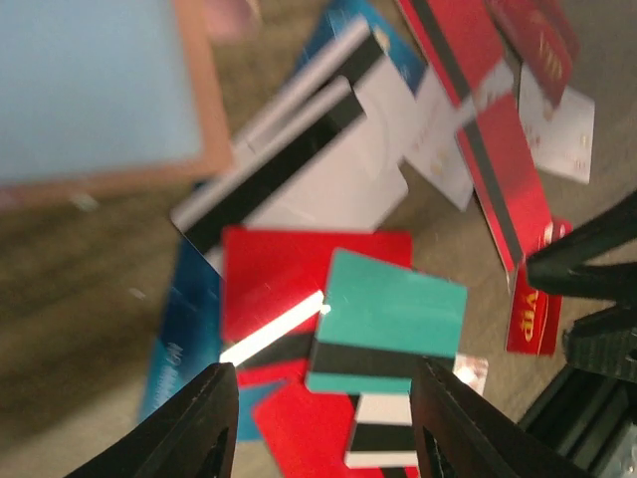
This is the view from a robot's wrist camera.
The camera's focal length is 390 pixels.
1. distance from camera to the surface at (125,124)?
Around 10.5 centimeters
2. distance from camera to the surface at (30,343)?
Around 10.3 centimeters
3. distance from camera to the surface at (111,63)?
Around 10.2 centimeters
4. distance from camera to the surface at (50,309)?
Around 10.5 centimeters
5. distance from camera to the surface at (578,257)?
Around 13.8 centimeters
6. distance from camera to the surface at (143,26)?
Around 10.6 centimeters
